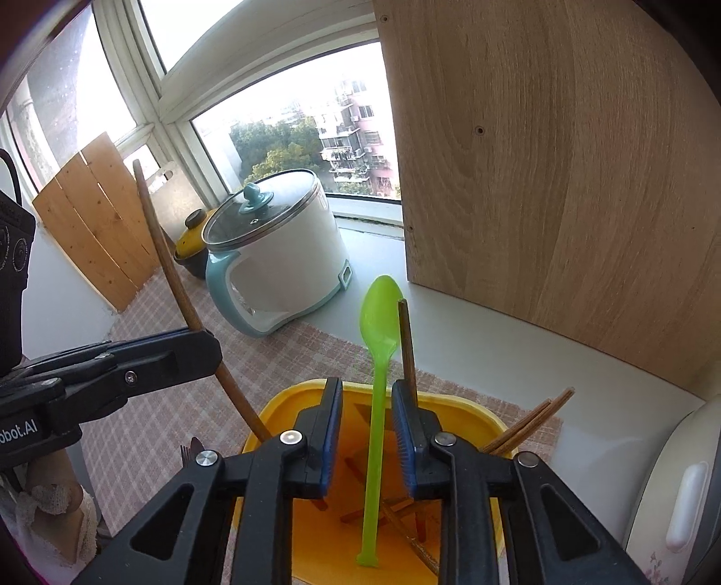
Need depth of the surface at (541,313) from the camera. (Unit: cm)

27.2 centimetres.

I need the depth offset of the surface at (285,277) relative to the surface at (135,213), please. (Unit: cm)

-20.4 centimetres.

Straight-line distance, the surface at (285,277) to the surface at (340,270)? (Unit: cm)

8.4 centimetres.

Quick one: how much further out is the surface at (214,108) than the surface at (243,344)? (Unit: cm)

7.8 centimetres.

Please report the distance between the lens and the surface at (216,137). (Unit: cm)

54.9 centimetres.

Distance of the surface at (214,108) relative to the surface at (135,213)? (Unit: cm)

34.7 centimetres.

